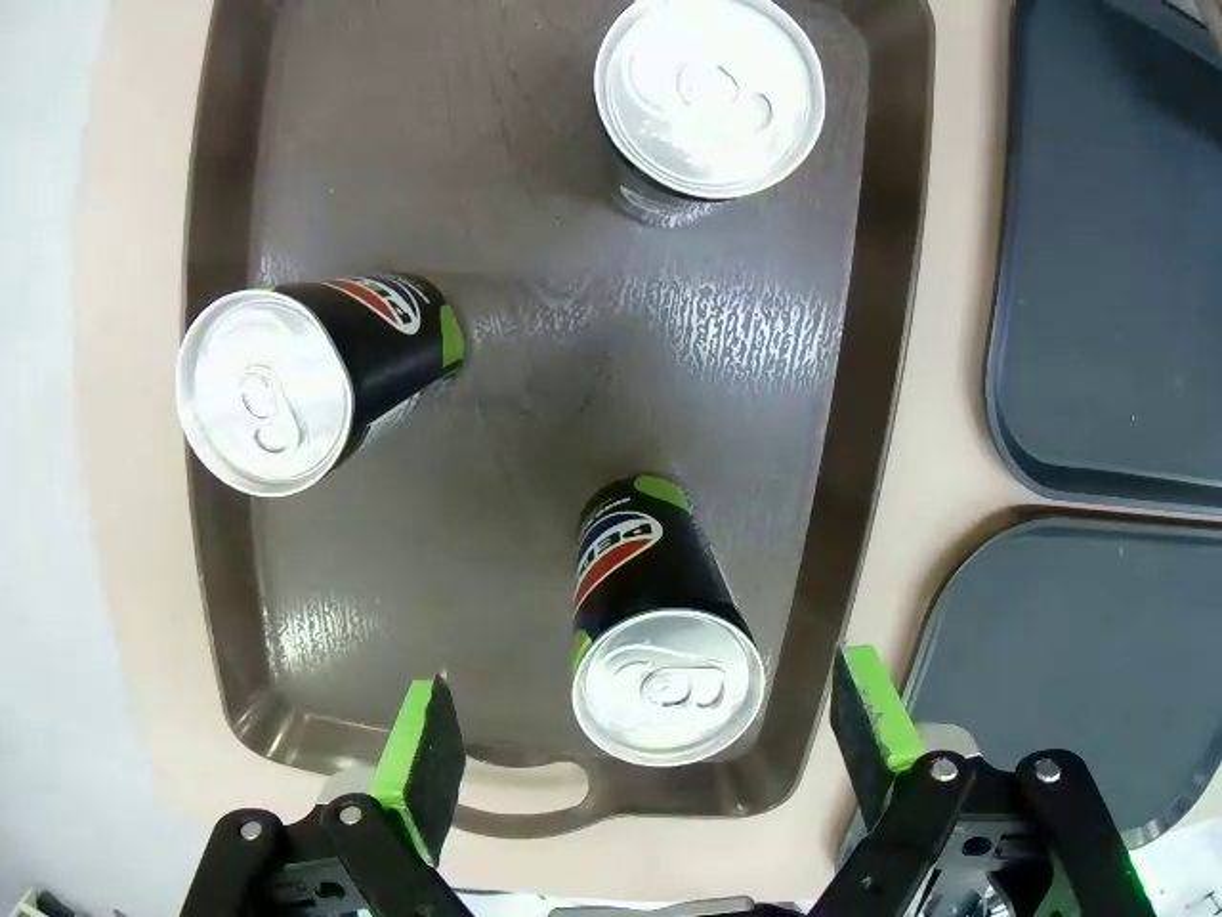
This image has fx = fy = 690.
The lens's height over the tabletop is 272 mm.
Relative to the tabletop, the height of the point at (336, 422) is 119 mm.
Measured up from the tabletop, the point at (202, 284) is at 20 mm.
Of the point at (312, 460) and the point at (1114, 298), the point at (312, 460) is higher.
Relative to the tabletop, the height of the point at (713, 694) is 123 mm.
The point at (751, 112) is 119 mm above the tabletop.
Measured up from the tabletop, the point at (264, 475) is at 120 mm.
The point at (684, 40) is 119 mm above the tabletop.
